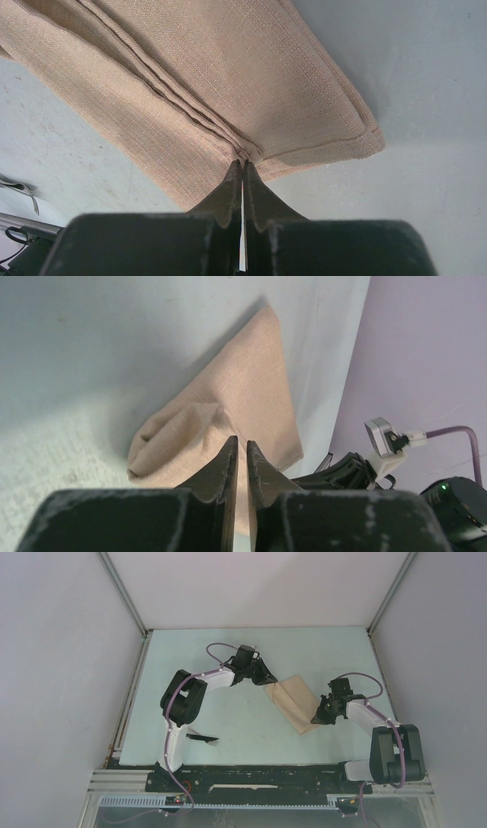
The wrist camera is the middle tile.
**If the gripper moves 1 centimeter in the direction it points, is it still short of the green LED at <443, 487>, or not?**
yes

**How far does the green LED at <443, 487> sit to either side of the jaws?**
21.9 centimeters right

